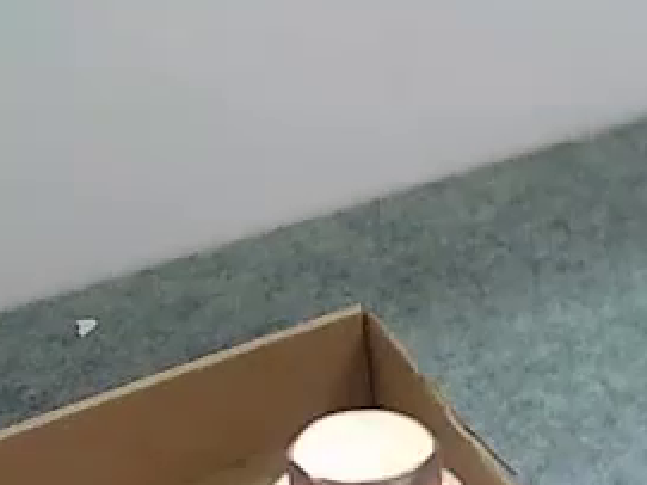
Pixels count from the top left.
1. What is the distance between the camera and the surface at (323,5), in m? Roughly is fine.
The depth is 0.48 m.
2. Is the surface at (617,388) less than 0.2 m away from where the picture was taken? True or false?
false
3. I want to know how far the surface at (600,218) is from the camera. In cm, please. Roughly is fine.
The camera is 51 cm from the surface at (600,218).
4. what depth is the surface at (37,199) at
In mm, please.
Looks like 484 mm.
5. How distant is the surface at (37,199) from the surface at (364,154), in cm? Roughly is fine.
roughly 15 cm
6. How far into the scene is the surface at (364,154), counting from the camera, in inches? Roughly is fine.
The surface at (364,154) sits about 21 in away.
